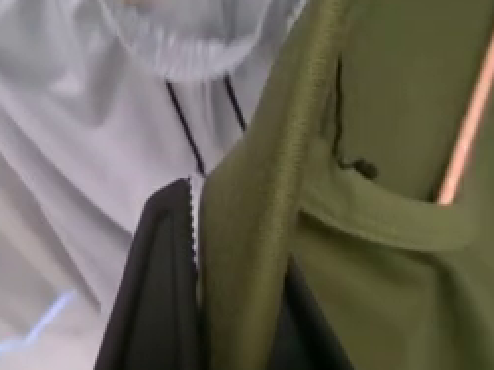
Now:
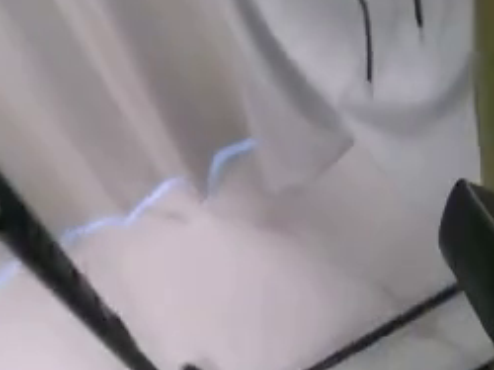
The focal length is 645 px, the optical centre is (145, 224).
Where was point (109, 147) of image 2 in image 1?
[0, 273]
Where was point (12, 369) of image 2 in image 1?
out of view
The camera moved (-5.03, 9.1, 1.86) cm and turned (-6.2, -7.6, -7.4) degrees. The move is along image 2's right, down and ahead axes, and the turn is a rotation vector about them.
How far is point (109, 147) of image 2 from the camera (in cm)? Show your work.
In image 1: (0, 273)
Lens distortion: small
Without the rotation = (0, 273) rotated by (6.2, 7.6, 7.4) degrees = (87, 190)
Parallax in y = 190 - 147 = 43 px
Pixels from centre = 190 - 224 = -34 px
Depth = (focal length · move down - pixels from centre · move ahead) / parallax = (645 · 9.1 - (-34) · 1.86) / 43 = (5869.5 - (-63.24)) / 43 = 5932.74 / 43 = 138.0 cm
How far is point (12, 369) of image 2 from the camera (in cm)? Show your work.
In image 1: out of view, so can't triangulate
Estimated depth ≈ 139.6 cm
